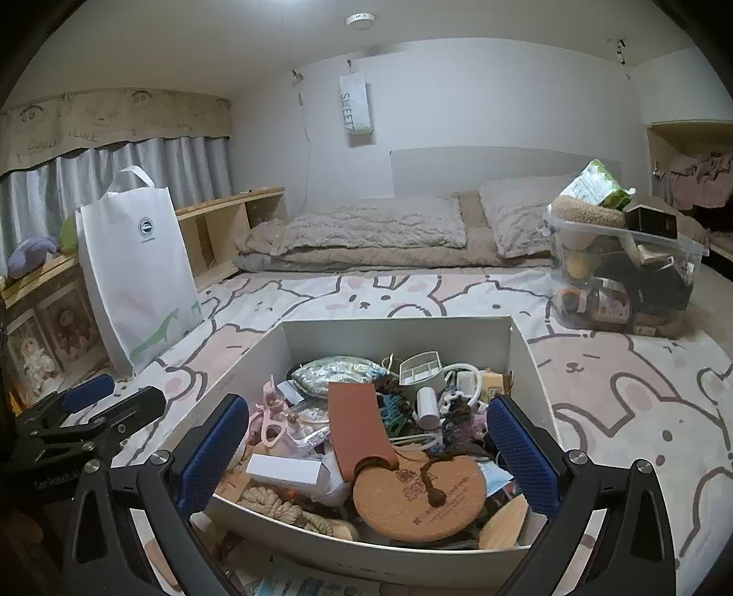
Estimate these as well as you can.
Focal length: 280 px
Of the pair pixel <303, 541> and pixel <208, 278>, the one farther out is pixel <208, 278>.
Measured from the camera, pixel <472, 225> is 0.961 meters away.
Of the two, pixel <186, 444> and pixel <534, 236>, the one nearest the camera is pixel <186, 444>.
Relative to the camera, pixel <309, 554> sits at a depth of 0.144 meters.
